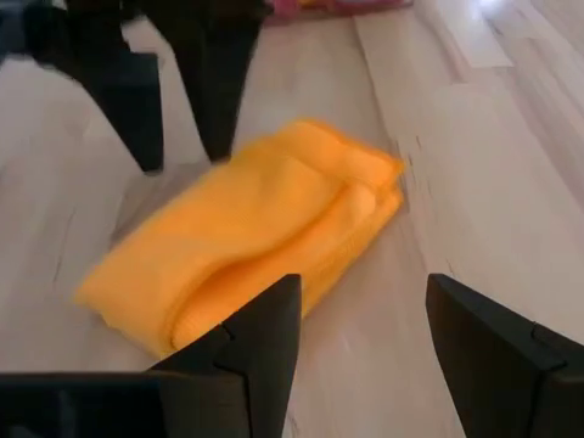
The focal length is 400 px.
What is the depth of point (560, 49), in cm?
37.9
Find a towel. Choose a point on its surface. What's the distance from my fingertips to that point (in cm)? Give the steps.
Where the fingertips would meet: pixel (373, 289), depth ≈ 10.9 cm
Towel: pixel (251, 231), depth ≈ 20.5 cm
Forward = object depth − fingertip depth = 20.5 − 10.9 = 9.6 cm
Right of the fingertips ≈ -5.3 cm
Down from the fingertips ≈ -1.3 cm
Total distance = √(forward² + right² + down²) = √(9.6² + (-5.3)² + (-1.3)²) = 11.0 cm
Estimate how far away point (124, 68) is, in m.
0.221
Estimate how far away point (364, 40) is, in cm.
38.4
